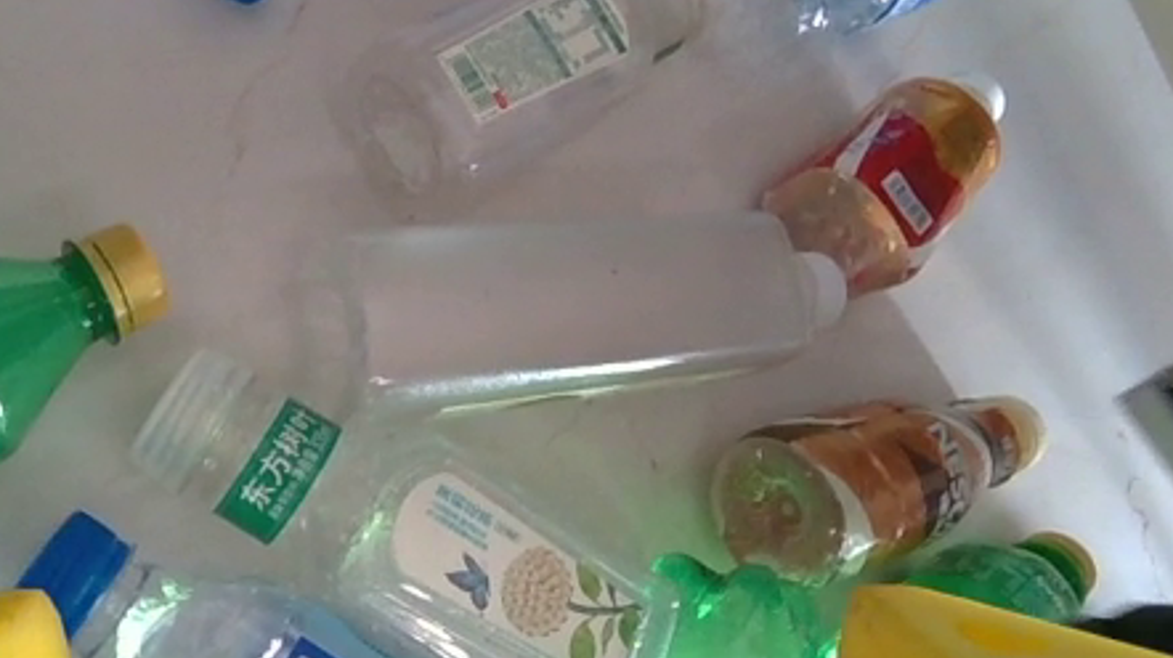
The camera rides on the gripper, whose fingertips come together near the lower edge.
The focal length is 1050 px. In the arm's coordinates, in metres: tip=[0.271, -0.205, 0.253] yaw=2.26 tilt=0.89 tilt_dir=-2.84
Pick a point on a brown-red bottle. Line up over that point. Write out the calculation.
Brown-red bottle: at (898, 179)
Spot straight below the gripper: (126, 642)
Error right in the picture ≈ 0.268 m
Error up in the picture ≈ 0.164 m
Picture right, in the arm's axes = (cos(yaw), sin(yaw)) = (cos(2.26), sin(2.26)) = (-0.636, 0.772)
Picture up, in the arm's axes = (-sin(yaw), cos(yaw)) = (-0.772, -0.636)
Move = error right × picture right + error up × picture up = 0.268 × (-0.636, 0.772) + 0.164 × (-0.772, -0.636) = (-0.297, 0.103) m
Target = tip + move = (0.271, -0.205) + (-0.297, 0.103) = (-0.026, -0.102) m
Length of the move = √((-0.297)² + 0.103²) = 0.314 m
Lined up already (within 0.02 m)? 0.314 ≥ 0.02, so no
